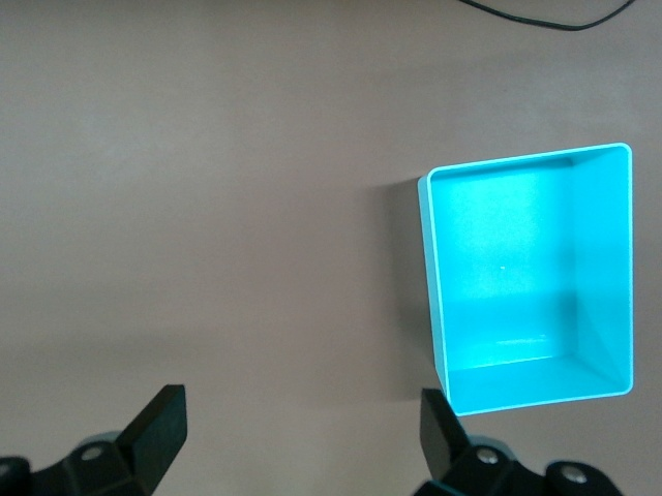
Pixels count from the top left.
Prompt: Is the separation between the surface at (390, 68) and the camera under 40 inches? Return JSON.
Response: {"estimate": true}

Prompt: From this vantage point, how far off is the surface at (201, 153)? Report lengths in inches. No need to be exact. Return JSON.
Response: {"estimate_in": 22}

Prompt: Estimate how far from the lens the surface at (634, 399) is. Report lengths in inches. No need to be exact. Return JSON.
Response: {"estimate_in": 25}

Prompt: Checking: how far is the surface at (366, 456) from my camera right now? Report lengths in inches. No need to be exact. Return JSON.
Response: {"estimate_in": 25}

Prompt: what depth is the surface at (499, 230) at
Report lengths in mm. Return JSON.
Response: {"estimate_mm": 582}

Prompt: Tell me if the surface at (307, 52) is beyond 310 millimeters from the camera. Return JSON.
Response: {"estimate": true}

